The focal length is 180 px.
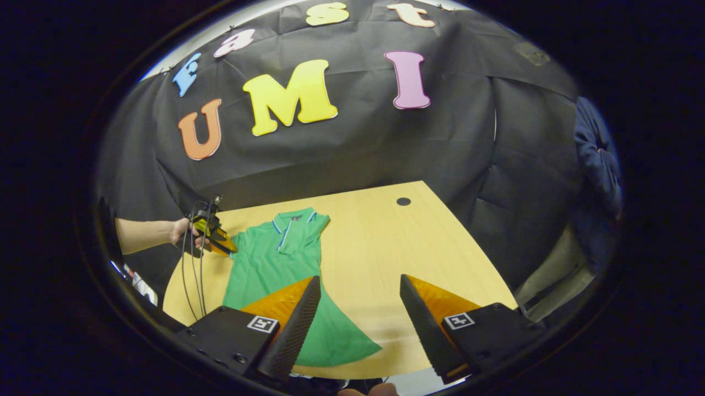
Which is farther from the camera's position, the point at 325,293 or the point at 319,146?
the point at 319,146

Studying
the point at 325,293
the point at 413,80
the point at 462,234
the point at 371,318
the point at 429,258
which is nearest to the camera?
the point at 371,318

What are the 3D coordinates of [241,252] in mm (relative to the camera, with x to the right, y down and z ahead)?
(-380, 191, 493)

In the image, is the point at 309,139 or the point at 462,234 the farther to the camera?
the point at 309,139

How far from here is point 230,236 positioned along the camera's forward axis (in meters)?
0.581

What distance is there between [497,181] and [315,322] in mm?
907

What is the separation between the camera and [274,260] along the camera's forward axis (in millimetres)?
451

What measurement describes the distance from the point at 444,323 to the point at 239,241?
688mm

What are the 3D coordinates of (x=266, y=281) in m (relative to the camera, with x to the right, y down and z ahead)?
(-0.228, 0.233, 0.382)

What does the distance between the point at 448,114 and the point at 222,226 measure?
45.21 inches

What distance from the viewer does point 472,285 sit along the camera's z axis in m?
0.288

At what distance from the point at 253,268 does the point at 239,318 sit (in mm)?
443

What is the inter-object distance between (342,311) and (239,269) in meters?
0.342

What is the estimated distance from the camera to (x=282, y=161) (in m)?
0.658

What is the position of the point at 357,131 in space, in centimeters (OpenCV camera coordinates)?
(1.5, -30.6, 61.7)

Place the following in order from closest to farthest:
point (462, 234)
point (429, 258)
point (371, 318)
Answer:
point (371, 318), point (429, 258), point (462, 234)

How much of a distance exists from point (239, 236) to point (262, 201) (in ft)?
0.798

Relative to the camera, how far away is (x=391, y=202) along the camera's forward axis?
64.7cm

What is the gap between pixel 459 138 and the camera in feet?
2.033

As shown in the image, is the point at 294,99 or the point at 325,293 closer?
the point at 325,293

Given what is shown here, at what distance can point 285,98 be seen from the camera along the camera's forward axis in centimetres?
52.1

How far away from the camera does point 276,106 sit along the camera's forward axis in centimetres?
53.3

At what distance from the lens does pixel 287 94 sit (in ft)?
1.683
